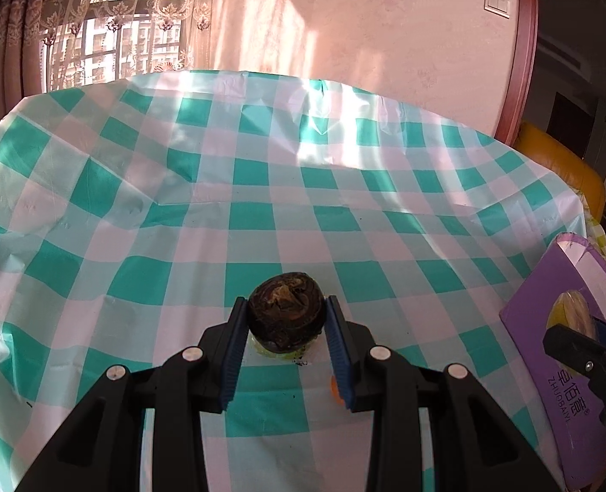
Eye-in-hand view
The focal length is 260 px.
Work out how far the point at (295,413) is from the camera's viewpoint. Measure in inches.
6.1 inches
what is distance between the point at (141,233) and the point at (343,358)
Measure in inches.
10.9 inches
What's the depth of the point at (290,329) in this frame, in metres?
0.106 metres
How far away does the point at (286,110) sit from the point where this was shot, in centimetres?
43.2 centimetres
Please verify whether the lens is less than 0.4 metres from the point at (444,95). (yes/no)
no
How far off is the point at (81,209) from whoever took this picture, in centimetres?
20.6 centimetres
